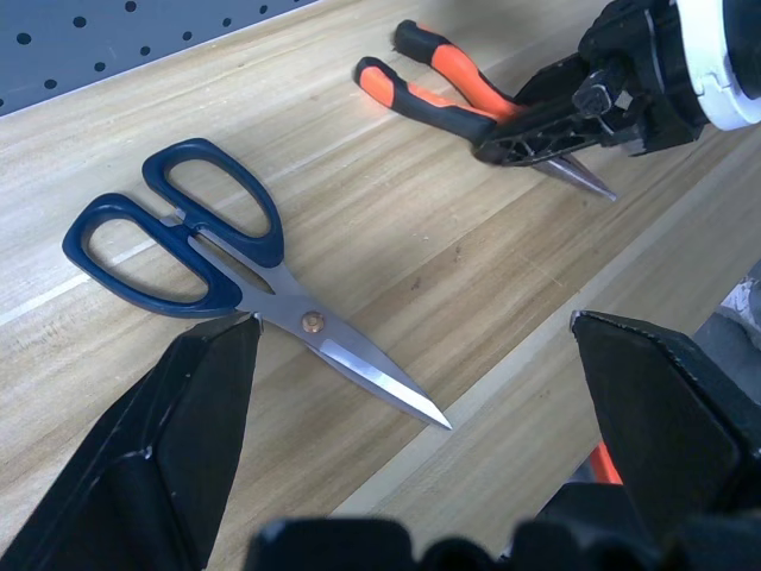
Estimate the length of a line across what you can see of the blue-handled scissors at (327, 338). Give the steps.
Real span ≈ 15.3 cm
Opposite edges: (164, 219), (450, 427)
Apparent span = √((450 − 164)² + (427 − 219)²) = 354 px
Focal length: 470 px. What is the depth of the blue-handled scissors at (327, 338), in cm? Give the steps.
Depth = focal length × real span ÷ apparent span = 470 × 15.3 ÷ 354 = 20.3 cm
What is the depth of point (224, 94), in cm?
24.8
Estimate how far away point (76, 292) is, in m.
0.193
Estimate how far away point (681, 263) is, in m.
0.252
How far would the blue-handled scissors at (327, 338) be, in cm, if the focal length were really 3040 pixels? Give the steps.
Depth = focal length × real span ÷ apparent span = 3040 × 15.3 ÷ 354 = 131.4 cm
